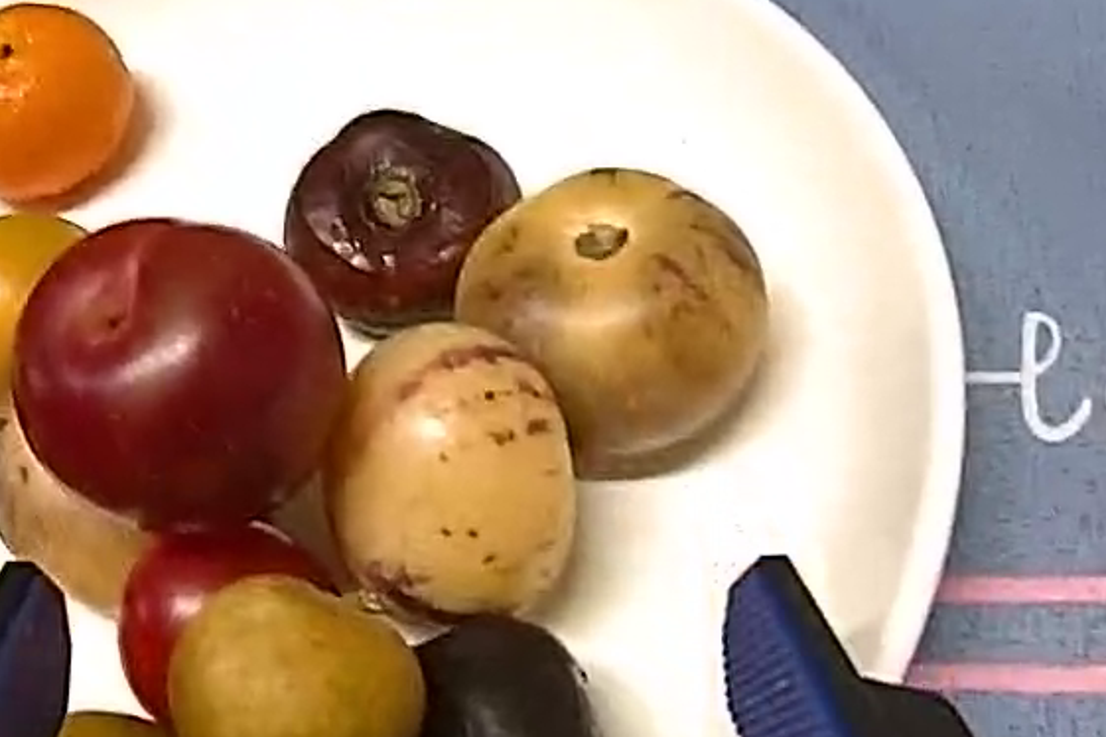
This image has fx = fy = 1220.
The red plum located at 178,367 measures 4.0 centimetres across.
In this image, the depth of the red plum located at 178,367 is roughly 13.4 centimetres.
